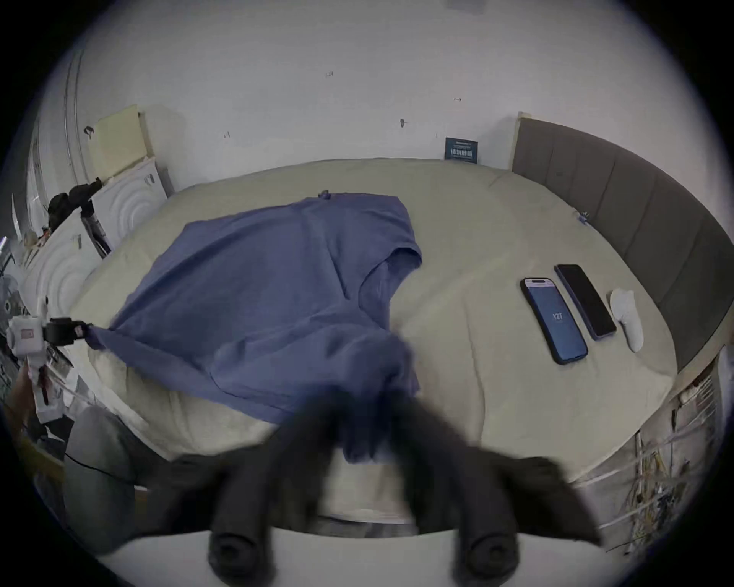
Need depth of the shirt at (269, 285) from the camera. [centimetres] 28.3
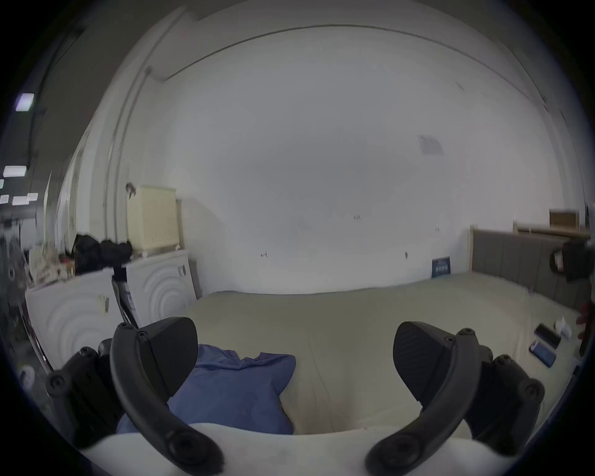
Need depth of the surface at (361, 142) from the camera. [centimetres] 102.4
